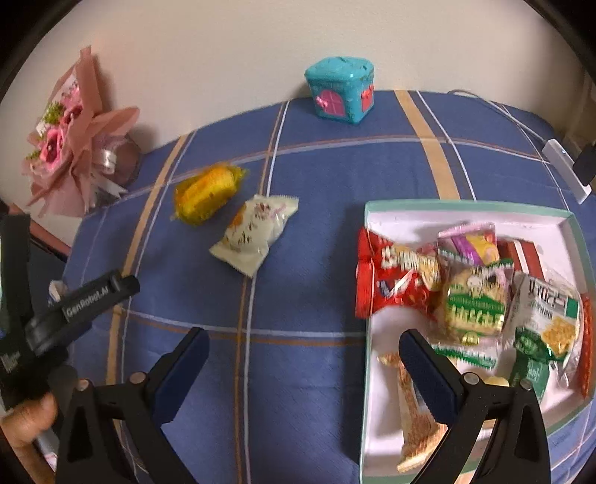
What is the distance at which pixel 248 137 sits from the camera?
0.32 metres

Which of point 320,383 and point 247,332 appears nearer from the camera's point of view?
point 320,383

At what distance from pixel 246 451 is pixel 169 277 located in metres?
0.21

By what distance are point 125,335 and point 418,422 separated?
0.35 m

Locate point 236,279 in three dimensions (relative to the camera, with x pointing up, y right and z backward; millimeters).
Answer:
(-17, -66, -224)

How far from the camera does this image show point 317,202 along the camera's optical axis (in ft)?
0.77

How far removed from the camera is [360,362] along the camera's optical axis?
167mm

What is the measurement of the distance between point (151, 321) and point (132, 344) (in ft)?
0.17

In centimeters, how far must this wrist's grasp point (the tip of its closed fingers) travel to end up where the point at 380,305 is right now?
5.2

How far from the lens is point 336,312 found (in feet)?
0.62

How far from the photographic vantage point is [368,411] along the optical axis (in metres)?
0.14

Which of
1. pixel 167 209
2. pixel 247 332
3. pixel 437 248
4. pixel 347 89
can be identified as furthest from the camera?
pixel 167 209

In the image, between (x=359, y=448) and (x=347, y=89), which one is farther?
(x=347, y=89)

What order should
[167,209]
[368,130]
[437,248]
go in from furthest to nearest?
[167,209] > [368,130] > [437,248]

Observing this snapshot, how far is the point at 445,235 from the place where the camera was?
0.16 meters

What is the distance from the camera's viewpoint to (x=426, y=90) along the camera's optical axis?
28.2cm

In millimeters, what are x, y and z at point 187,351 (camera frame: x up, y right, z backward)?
(-37, -47, -81)

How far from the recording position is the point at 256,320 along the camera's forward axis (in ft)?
0.67

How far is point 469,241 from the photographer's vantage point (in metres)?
0.15

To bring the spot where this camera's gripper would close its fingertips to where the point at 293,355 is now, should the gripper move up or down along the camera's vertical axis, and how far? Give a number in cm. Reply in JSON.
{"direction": "down", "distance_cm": 4.3}

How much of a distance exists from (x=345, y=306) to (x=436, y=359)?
0.378ft

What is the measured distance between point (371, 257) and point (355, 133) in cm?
20.2

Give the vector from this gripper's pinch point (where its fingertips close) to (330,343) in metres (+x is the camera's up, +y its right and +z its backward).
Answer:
(-0.030, 0.022, -0.050)

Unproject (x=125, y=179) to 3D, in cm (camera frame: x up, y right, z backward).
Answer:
(18.5, -39.6, -37.7)

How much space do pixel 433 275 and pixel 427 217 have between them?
7.7 centimetres

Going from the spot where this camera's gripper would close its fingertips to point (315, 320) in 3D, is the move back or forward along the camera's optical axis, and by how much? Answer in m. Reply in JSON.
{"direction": "forward", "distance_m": 0.061}

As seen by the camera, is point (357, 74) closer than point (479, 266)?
No
